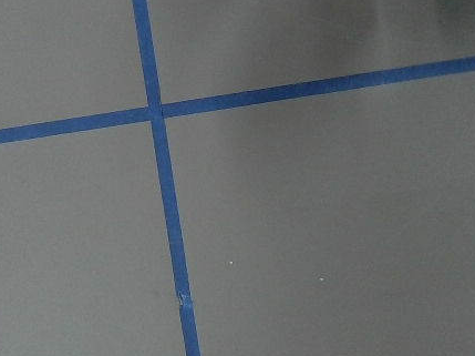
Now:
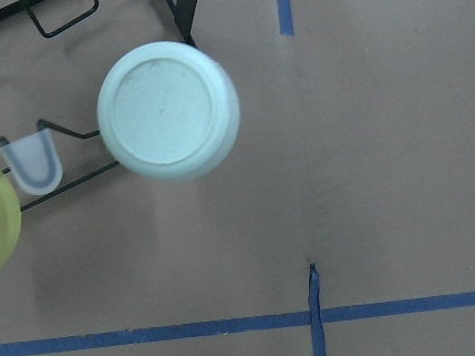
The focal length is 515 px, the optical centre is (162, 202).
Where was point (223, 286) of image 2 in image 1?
out of view
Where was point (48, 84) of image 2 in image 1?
out of view
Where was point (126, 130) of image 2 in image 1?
out of view
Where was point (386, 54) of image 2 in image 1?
out of view
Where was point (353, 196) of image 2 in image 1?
out of view
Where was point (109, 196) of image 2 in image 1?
out of view
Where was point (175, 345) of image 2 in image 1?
out of view
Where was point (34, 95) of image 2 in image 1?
out of view
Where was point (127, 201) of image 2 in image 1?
out of view
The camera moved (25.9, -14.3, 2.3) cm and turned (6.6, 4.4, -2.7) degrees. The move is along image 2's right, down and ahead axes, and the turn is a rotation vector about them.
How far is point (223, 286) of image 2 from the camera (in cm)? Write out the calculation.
Same point in image 1: out of view, so can't triangulate
Depth ≈ 36.8 cm
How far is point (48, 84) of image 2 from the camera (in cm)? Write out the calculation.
Same point in image 1: out of view, so can't triangulate
Depth ≈ 36.9 cm
